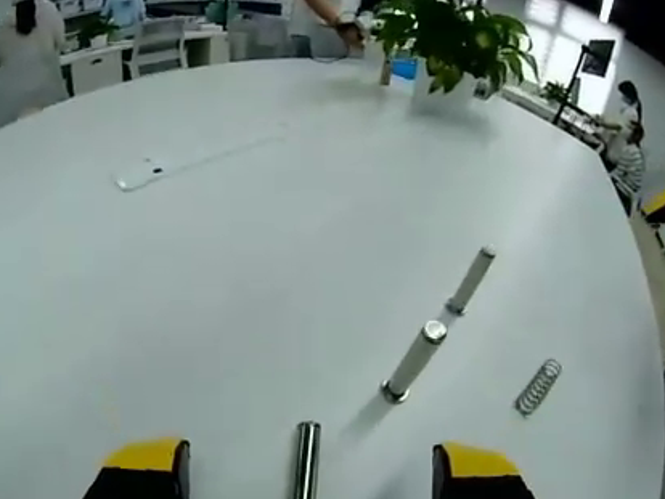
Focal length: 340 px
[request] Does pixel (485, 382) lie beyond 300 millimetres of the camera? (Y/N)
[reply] N
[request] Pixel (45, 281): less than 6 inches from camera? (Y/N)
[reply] N
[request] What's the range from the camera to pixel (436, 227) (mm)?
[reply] 323 millimetres
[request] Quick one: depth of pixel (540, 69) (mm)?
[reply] 4103 millimetres
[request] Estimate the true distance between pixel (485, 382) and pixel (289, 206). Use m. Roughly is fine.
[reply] 0.22 metres
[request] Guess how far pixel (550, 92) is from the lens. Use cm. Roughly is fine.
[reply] 309 centimetres
